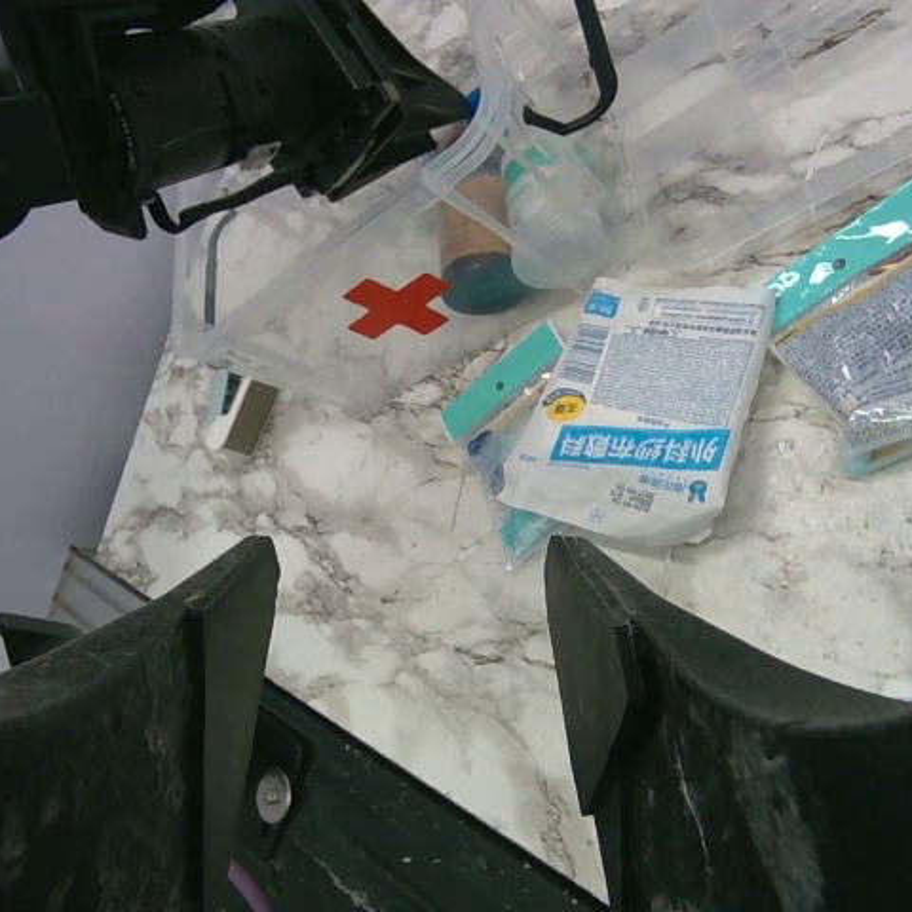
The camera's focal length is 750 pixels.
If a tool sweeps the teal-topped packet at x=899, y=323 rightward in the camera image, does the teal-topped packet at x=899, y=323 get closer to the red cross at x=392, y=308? no
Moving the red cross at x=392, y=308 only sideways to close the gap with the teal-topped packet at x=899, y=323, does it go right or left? right
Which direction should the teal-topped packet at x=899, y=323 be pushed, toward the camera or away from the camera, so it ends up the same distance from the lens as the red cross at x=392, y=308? away from the camera
